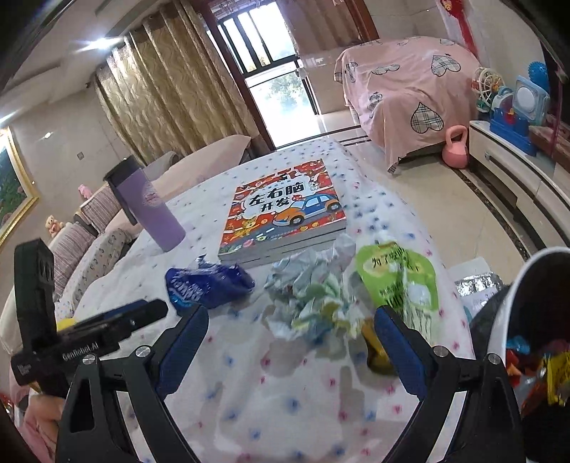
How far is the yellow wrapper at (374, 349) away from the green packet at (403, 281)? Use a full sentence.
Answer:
The real-world distance between the yellow wrapper at (374, 349) and the green packet at (403, 281) is approximately 0.055 m.
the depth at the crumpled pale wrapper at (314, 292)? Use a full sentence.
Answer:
The distance between the lens and the crumpled pale wrapper at (314, 292) is 0.144 m.
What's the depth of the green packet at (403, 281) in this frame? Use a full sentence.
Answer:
The green packet at (403, 281) lies at roughly 0.148 m from the camera.
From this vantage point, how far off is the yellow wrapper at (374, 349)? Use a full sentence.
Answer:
Relative to the camera, the yellow wrapper at (374, 349) sits at a depth of 0.128 m.
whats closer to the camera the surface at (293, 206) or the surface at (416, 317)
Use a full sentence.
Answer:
Comparing the surface at (293, 206) and the surface at (416, 317), the smaller distance from the camera belongs to the surface at (416, 317).
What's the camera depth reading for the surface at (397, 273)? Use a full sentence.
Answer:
The camera's distance to the surface at (397, 273) comes out to 0.164 m.
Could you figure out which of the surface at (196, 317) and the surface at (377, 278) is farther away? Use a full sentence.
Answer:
As for the surface at (196, 317) and the surface at (377, 278), the farther away is the surface at (377, 278).
